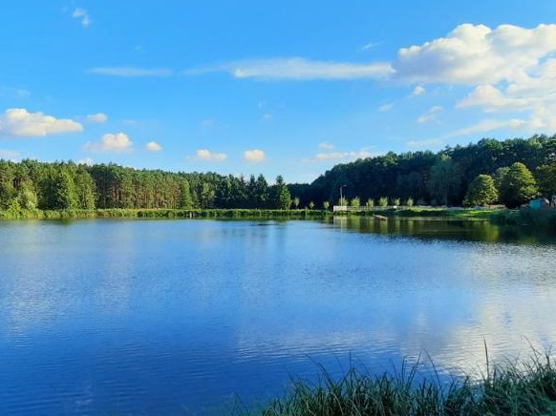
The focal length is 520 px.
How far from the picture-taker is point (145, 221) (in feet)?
223

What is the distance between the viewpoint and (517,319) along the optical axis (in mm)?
12413

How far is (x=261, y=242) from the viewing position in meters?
34.7

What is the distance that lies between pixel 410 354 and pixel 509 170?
208 feet

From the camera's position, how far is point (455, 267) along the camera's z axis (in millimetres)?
21225

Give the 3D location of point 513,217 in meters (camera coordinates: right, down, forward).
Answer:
(21.47, 0.72, 51.87)

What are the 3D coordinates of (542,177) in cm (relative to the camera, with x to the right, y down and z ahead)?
(2841, -348, 6133)

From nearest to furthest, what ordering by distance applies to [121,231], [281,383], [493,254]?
[281,383] → [493,254] → [121,231]

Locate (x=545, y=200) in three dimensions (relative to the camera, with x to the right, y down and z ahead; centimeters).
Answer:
(3117, -103, 6646)

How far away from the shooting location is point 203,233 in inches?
1757

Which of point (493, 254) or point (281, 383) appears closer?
point (281, 383)

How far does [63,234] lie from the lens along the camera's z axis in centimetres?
4111

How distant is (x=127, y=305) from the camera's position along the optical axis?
13.4m

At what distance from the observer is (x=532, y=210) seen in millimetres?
49402

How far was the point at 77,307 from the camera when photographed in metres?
13.0

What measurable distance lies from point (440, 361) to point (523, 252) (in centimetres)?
1985

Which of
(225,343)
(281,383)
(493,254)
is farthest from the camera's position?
(493,254)

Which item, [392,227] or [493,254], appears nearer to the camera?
[493,254]

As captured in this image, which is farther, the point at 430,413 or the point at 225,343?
the point at 225,343

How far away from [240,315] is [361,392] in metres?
7.20

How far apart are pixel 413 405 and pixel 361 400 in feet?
1.64

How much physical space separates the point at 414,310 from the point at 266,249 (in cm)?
1715

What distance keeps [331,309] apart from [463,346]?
12.3ft
